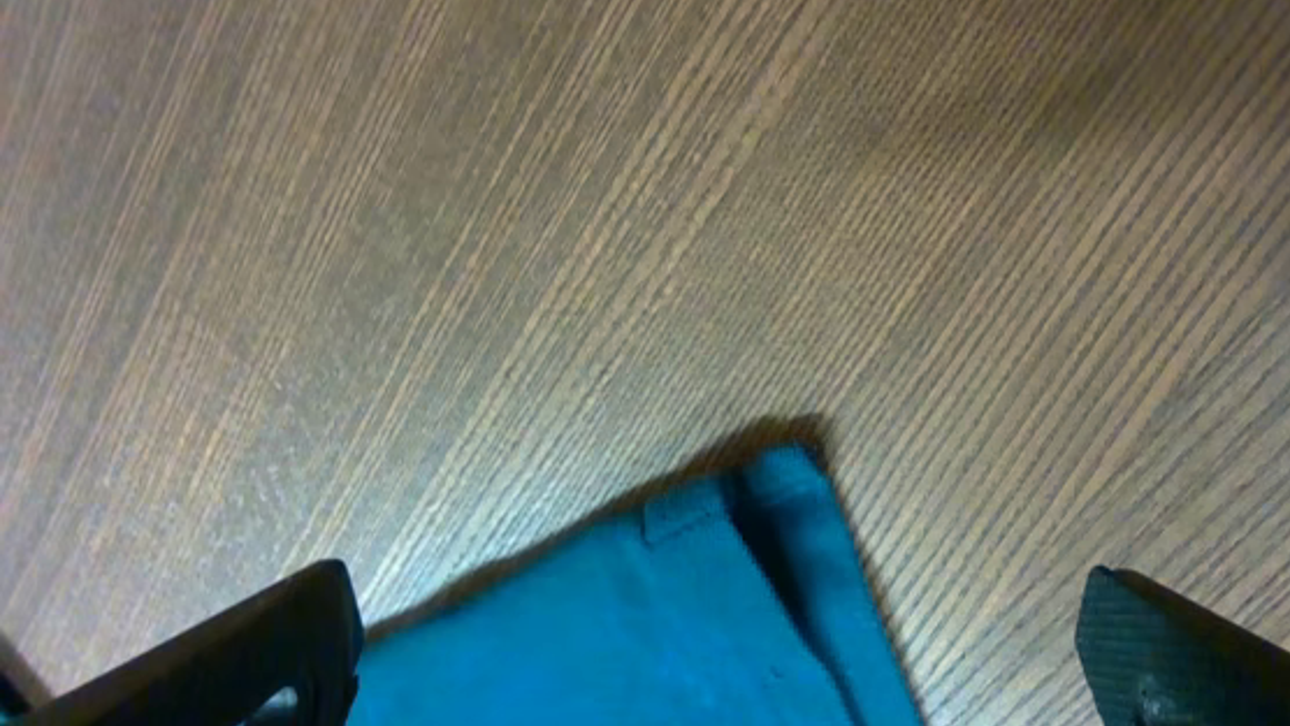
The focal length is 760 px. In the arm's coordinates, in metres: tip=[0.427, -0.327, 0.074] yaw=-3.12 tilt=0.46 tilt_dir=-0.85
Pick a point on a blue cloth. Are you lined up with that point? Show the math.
Blue cloth: pixel (683, 629)
Going straight down, the gripper lands at: (843, 451)
Offset right in the picture ≈ -0.040 m
Offset up in the picture ≈ -0.050 m
Picture right, in the arm's axes = (cos(yaw), sin(yaw)) = (cos(-3.12), sin(-3.12)) = (-1.000, -0.022)
Picture up, in the arm's axes = (-sin(yaw), cos(yaw)) = (0.022, -1.000)
Move = offset right × picture right + offset up × picture up = -0.040 × (-1.000, -0.022) + (-0.050) × (0.022, -1.000) = (0.039, 0.051) m
Goal = tip + move = (0.427, -0.327) + (0.039, 0.051) = (0.466, -0.276) m
Distance to move = √(0.039² + 0.051²) = 0.064 m
Lined up (within 0.02 m)? 0.064 ≥ 0.02, so no
